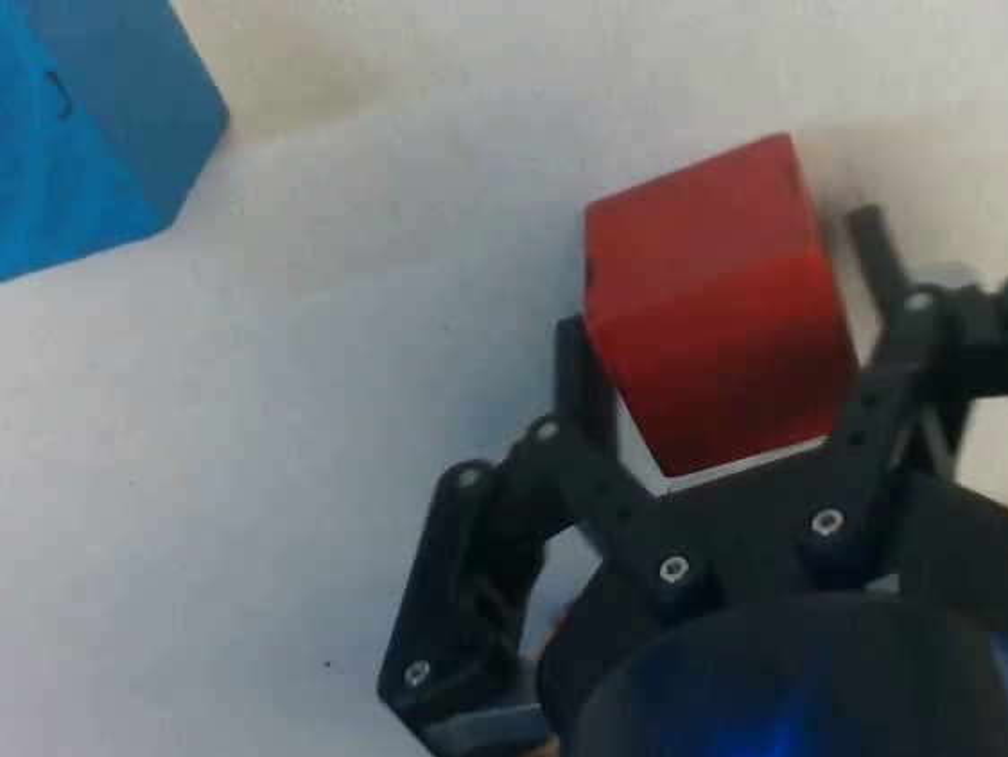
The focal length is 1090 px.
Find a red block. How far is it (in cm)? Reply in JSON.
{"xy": [714, 314], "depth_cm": 21.2}
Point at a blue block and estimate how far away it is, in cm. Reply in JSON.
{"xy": [113, 112], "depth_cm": 19.9}
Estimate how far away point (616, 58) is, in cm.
23.4
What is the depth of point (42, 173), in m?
0.200
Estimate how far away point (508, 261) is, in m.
0.269
